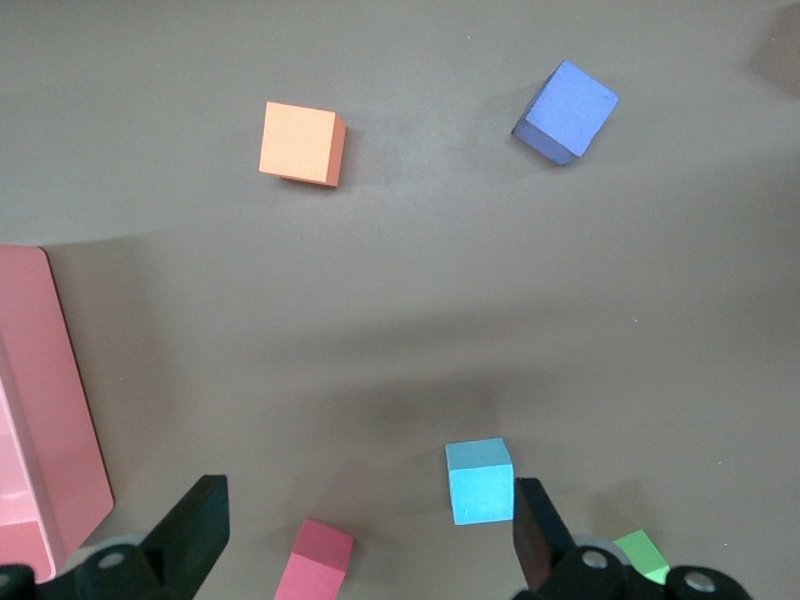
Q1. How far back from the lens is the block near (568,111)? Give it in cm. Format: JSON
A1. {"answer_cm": 41.0}

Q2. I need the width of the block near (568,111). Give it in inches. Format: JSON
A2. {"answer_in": 2.4}

